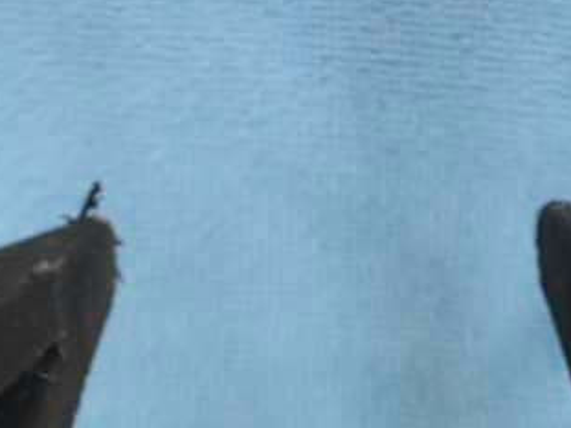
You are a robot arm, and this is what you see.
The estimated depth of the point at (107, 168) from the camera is 23 cm.
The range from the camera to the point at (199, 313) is 23 cm.
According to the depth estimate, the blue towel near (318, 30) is 22 cm from the camera.
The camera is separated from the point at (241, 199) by 22 cm.
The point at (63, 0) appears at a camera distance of 22 cm.
